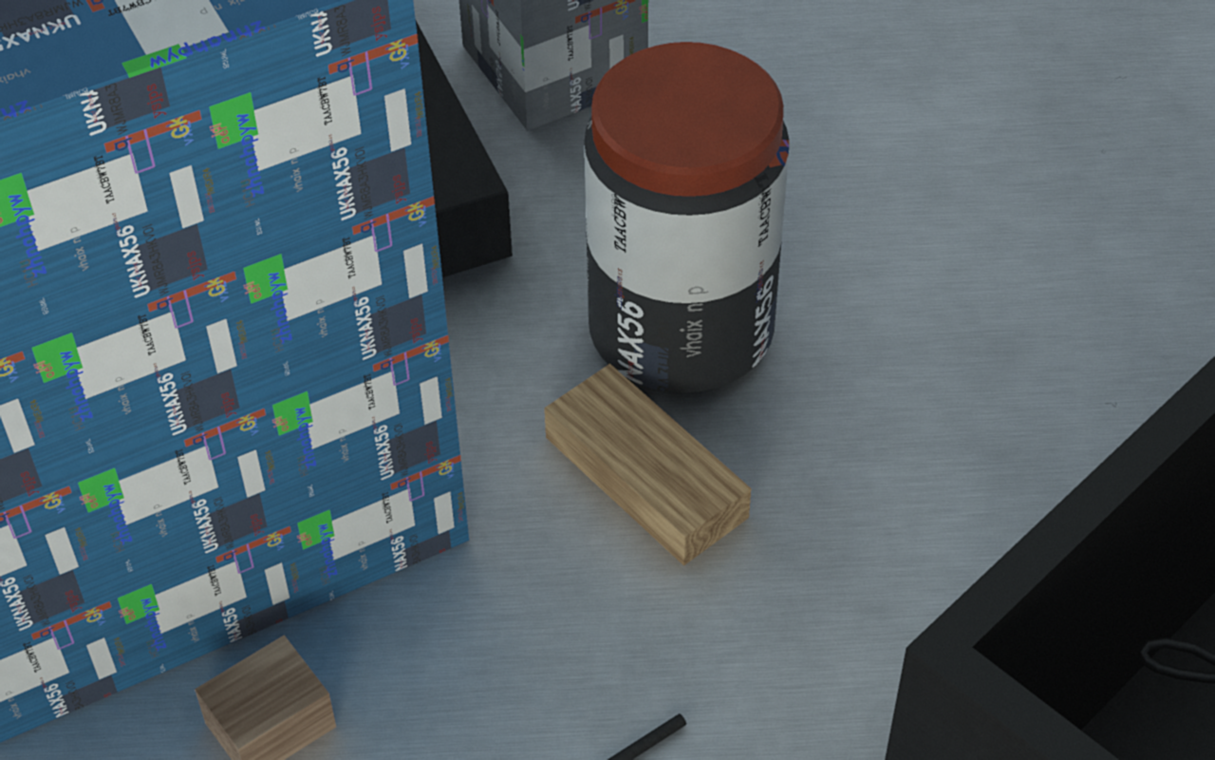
The distance from the camera to the spot at pixel column 1069, row 234 is 92.8 centimetres.
The distance from the camera to the spot at pixel column 212, row 290 is 65.7 centimetres.
The distance from the camera to the block at column 267, row 705 is 75.2 centimetres.
The distance from the camera to the jar at column 684, row 215 is 78.3 centimetres.
